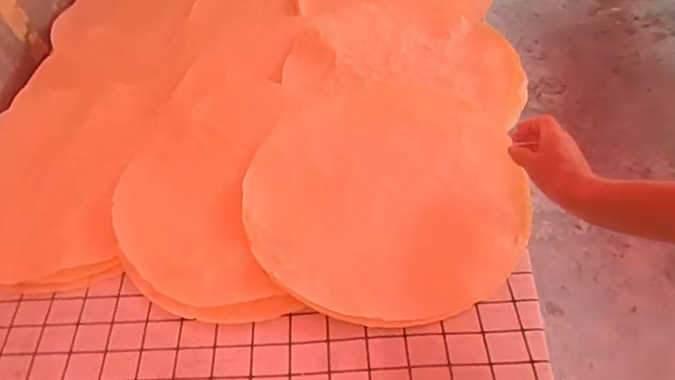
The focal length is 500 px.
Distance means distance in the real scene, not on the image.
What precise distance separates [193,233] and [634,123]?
1500mm

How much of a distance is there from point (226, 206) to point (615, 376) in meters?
1.01

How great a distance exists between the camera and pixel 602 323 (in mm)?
1278

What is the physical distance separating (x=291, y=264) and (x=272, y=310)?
0.184 feet

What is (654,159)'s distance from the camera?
1545mm

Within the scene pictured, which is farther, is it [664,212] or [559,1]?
[559,1]

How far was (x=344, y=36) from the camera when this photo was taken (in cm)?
84.7

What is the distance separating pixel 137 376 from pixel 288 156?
32.1 centimetres

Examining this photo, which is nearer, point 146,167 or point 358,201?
point 358,201

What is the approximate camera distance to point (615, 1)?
2020mm

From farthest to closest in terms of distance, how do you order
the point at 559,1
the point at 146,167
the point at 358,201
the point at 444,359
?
the point at 559,1, the point at 146,167, the point at 358,201, the point at 444,359

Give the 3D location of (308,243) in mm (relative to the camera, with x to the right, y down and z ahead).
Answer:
(-35, 64, 604)

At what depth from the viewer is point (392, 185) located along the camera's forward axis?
0.65 m

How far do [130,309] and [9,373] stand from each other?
5.44 inches

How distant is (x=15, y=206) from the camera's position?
2.300 feet

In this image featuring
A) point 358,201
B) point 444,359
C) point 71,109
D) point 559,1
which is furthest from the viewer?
point 559,1

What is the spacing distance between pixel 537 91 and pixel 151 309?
5.299 ft

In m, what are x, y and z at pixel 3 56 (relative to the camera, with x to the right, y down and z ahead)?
(-0.600, -0.240, 0.906)

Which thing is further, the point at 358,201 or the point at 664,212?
the point at 358,201

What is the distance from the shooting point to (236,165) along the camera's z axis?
71.1 centimetres

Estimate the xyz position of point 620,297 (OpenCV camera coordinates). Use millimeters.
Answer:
(743, 283, 1326)

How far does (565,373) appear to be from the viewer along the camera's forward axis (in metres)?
1.20

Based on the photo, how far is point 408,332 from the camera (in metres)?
0.55
